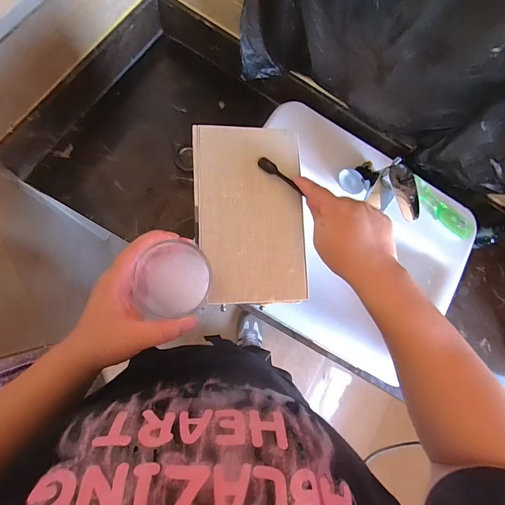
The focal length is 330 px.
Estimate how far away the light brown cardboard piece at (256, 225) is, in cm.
40.3
